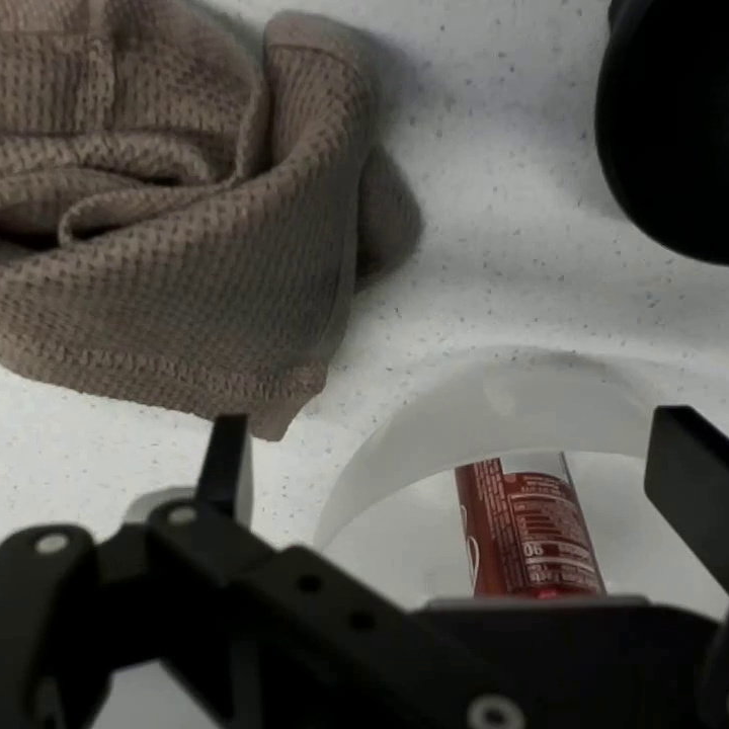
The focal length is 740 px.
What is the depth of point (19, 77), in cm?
24.8
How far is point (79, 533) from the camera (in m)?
0.109
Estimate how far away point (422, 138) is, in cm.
28.1
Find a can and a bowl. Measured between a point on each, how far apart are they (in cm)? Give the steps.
Can: pixel (530, 533), depth ≈ 32.5 cm
Bowl: pixel (516, 406), depth ≈ 30.2 cm
Offset in the image plane ≈ 5.8 cm
Depth offset = 32.5 − 30.2 = 2.3 cm
Total distance = √(offset in the image plane² + depth offset²) = √(5.8² + 2.3²) = 6.2 cm
